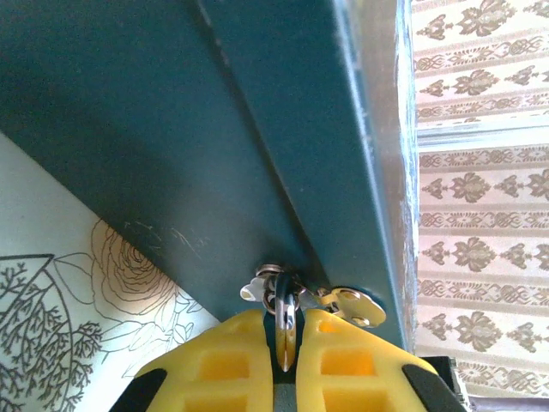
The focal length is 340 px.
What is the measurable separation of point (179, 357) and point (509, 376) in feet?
2.26

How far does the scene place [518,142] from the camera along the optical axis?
2.227ft

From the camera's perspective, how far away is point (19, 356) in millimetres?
72

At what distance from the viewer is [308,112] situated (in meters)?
0.05

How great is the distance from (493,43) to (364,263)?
0.61 metres

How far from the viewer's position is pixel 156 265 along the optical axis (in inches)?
4.26

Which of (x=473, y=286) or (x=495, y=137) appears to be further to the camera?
(x=495, y=137)

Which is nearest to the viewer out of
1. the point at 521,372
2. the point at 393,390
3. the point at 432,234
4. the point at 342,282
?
the point at 393,390

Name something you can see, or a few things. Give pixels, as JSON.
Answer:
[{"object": "small ring", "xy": [269, 268]}]

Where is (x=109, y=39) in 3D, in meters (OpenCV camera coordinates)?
(-0.023, -0.022, 0.045)

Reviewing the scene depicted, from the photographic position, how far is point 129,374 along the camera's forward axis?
0.324 ft

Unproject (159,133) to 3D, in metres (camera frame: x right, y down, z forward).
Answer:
(-0.020, -0.013, 0.057)

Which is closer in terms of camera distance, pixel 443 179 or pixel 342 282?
pixel 342 282

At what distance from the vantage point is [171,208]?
76 mm

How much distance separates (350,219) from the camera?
0.06 m

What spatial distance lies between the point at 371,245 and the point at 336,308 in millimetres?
32

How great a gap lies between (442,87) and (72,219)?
0.68 metres

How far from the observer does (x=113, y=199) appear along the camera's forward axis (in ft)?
0.26
